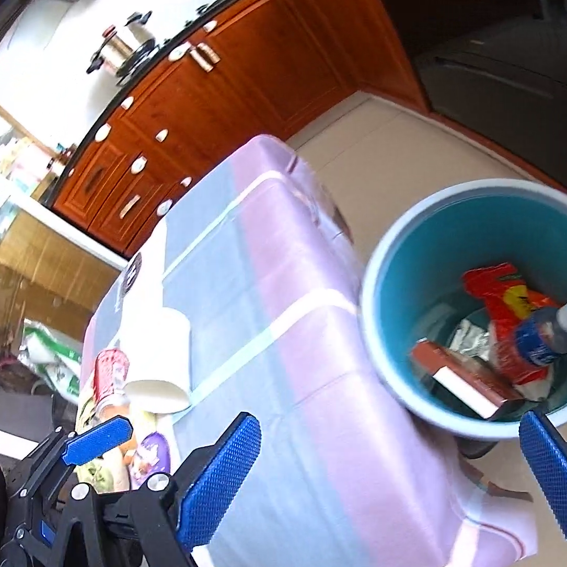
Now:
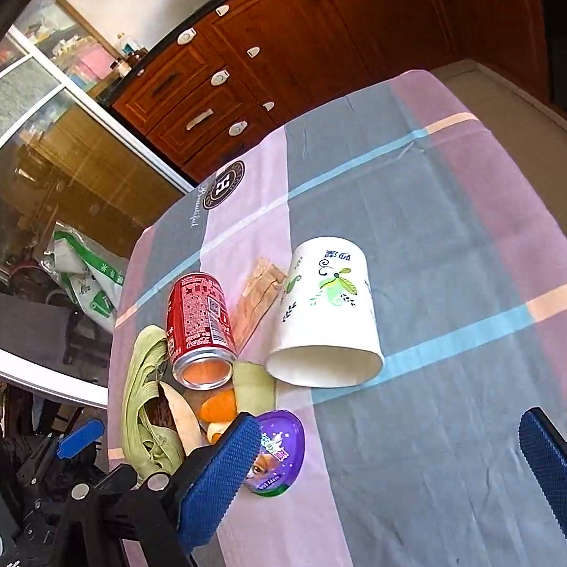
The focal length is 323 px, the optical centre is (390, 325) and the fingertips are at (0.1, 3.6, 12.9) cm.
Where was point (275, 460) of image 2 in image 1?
[150, 464]
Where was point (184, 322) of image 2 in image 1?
[99, 382]
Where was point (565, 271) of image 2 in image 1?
[298, 290]
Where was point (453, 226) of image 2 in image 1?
[238, 276]
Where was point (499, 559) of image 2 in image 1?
[276, 533]
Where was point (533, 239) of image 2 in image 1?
[283, 270]
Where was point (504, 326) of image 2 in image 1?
[257, 346]
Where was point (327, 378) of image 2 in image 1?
[173, 404]
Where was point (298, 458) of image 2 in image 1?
[166, 461]
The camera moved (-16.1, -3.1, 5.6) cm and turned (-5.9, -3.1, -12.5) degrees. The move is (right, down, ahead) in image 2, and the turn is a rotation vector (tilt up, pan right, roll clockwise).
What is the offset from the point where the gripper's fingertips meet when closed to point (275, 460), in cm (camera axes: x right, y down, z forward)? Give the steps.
Same point in image 1: (150, 464)
Lens distortion: too large to triangulate
Depth by eye ≈ 18.8 cm
Right of the camera ≈ -7.5 cm
Down from the camera ≈ 8.8 cm
From the fingertips = (right, down, depth) - fingertips = (-7.5, 8.8, 18.8) - (0.1, 3.6, 12.9) = (-7.6, 5.2, 5.9) cm
Would closing now pinch that exact spot? no
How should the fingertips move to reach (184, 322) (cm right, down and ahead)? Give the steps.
Same point in image 1: (99, 382)
Lens distortion: too large to triangulate
Depth by eye ≈ 21.6 cm
Right of the camera ≈ -16.1 cm
Down from the camera ≈ -0.3 cm
From the fingertips = (right, down, depth) - fingertips = (-16.1, -0.3, 21.6) - (0.1, 3.6, 12.9) = (-16.2, -3.9, 8.7) cm
Would closing now pinch that exact spot? no
